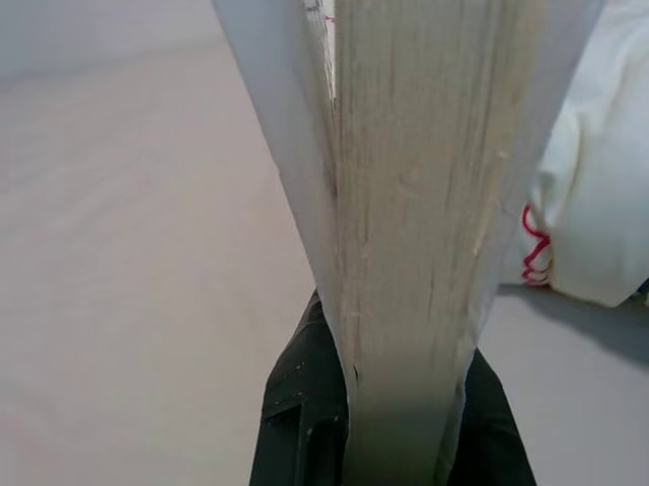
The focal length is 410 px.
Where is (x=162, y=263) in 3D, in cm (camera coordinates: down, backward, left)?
(1.9, -35.8, 14.3)

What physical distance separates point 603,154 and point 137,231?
1.237 ft

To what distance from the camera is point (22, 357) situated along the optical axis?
312 mm

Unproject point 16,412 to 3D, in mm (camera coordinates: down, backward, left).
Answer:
(115, -279, 210)

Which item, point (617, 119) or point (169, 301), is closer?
point (617, 119)

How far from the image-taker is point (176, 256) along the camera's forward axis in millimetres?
361

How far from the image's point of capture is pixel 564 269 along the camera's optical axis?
24.2 centimetres

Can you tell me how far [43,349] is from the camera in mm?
314

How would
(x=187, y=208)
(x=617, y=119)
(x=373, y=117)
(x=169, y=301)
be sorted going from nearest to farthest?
(x=373, y=117)
(x=617, y=119)
(x=169, y=301)
(x=187, y=208)

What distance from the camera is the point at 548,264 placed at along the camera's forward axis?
247 millimetres

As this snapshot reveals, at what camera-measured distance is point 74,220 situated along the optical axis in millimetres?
436

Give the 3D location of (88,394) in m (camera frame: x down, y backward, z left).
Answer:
(0.103, -0.278, 0.161)

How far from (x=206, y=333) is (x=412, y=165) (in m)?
0.271

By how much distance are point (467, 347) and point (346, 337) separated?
18mm

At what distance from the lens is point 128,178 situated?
0.478 metres

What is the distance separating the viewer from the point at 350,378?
0.063m

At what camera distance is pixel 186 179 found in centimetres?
45.0

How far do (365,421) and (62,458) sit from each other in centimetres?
27.1

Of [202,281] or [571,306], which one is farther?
[202,281]

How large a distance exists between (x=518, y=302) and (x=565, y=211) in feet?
0.218

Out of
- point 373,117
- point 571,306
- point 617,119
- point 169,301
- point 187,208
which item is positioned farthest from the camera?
point 187,208

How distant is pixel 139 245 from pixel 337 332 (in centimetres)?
36.6

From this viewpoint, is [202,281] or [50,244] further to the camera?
[50,244]
